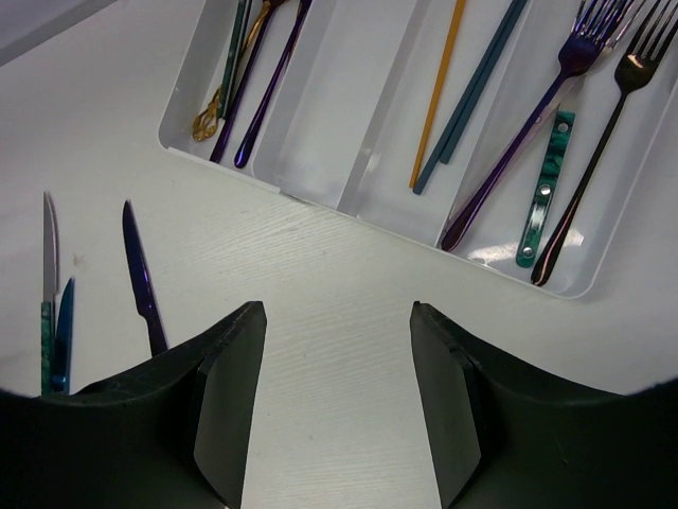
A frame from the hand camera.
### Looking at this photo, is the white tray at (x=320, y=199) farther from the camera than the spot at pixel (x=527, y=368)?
yes

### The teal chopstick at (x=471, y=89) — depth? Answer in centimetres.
around 32.1 centimetres

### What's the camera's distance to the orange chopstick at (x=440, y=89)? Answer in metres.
around 0.329 metres

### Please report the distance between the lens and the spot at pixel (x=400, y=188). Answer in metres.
around 0.337 metres

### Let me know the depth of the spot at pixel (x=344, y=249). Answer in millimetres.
around 351 millimetres

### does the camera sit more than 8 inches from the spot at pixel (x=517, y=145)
yes

